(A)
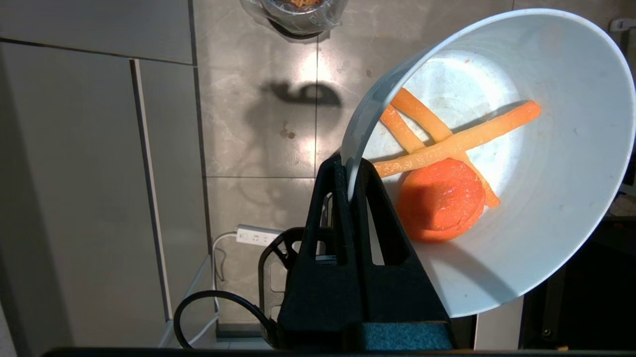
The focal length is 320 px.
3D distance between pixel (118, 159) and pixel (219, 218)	641 mm
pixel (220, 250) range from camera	1205 mm
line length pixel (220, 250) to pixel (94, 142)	792 mm
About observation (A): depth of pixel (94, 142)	478 mm
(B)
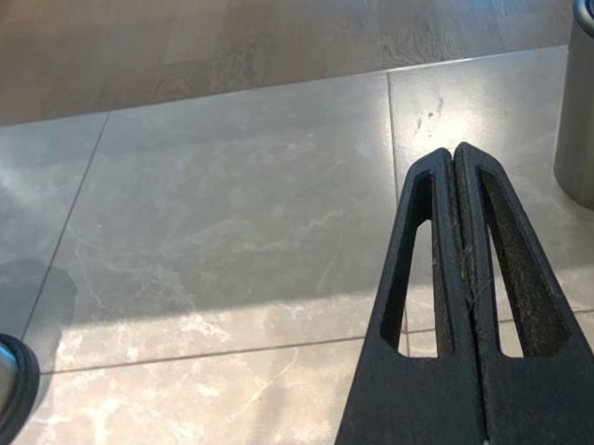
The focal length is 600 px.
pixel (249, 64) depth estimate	1323 mm
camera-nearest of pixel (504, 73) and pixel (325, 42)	Pixel (504, 73)
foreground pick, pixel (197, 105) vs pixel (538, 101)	Pixel (538, 101)
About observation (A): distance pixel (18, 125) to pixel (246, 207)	822 mm
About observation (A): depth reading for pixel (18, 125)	349 mm
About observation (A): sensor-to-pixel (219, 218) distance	1163 mm
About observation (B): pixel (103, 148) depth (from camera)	1255 mm
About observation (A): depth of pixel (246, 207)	1153 mm
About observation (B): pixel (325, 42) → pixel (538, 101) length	497 mm
